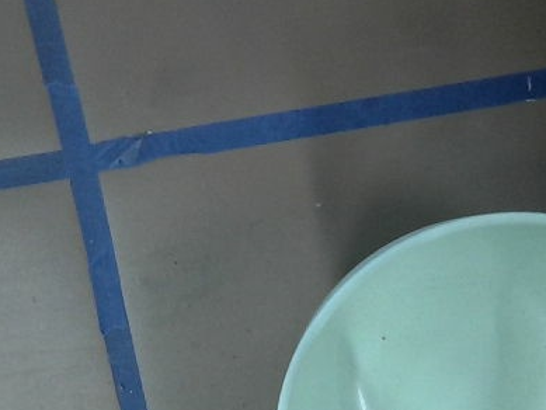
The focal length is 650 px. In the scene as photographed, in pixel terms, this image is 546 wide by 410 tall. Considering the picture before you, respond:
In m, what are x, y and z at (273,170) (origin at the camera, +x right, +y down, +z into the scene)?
(0.000, -0.012, 0.232)

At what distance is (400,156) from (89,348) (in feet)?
0.438

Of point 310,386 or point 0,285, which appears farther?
point 0,285

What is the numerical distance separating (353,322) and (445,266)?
3.8 cm

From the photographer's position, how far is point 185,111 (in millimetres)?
229

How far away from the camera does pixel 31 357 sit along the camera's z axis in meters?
0.240

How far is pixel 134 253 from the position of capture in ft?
0.773

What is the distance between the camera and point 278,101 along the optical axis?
229 millimetres

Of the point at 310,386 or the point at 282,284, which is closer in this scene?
the point at 310,386

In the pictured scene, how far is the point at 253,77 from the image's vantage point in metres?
0.227

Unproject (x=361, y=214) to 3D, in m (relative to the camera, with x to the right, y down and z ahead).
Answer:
(0.032, 0.003, 0.235)

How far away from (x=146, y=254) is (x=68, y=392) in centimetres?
6.1

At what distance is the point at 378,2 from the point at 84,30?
0.324ft

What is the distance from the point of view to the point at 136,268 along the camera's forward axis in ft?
0.775

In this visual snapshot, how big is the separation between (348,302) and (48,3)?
0.466ft

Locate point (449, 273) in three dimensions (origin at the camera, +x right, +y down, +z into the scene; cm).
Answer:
(6.2, 2.4, 22.5)

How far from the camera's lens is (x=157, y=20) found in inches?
8.83

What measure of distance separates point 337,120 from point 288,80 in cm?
2.2

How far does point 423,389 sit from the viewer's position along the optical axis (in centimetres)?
24.0

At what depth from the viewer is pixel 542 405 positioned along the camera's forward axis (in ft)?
0.775
